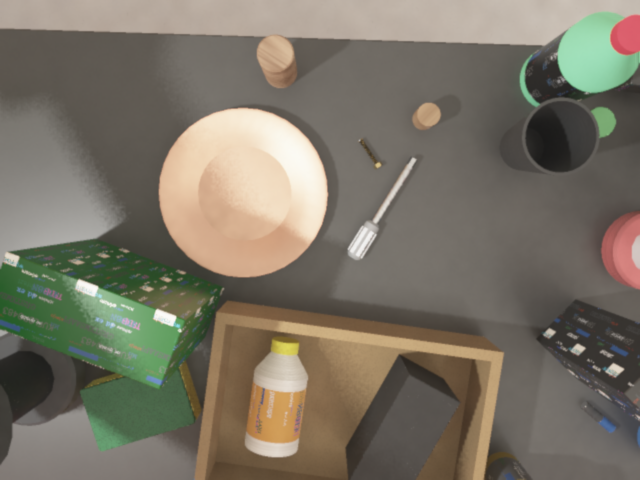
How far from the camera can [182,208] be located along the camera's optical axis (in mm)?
689

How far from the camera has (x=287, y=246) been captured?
0.69 meters

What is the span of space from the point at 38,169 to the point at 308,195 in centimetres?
31.0

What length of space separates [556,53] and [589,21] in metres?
0.04

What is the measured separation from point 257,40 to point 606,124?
0.39 m

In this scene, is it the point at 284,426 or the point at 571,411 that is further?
the point at 571,411

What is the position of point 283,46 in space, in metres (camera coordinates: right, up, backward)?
(-0.036, 0.191, -0.604)

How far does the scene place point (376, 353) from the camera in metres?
0.71

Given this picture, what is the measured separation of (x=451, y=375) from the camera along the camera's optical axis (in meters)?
0.71

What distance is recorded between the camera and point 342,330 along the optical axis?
2.074 ft

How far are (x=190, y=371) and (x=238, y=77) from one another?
34.2 cm

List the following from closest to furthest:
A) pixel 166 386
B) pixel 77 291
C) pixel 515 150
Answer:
pixel 77 291, pixel 515 150, pixel 166 386

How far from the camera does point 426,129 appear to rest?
0.69 metres

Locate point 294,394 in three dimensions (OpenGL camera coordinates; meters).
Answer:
(-0.027, -0.165, -0.655)

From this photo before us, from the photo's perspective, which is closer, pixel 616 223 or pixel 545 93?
pixel 545 93

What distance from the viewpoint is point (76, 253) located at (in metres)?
0.59

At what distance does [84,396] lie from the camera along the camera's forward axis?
67.3 cm
